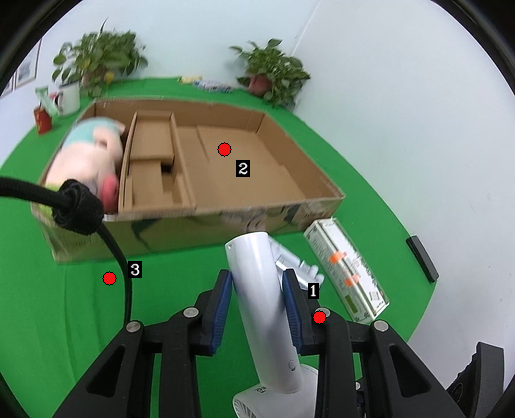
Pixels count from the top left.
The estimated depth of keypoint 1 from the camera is 7.4 cm.
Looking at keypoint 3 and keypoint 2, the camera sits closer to keypoint 3.
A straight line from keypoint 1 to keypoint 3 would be 21.7 cm long.
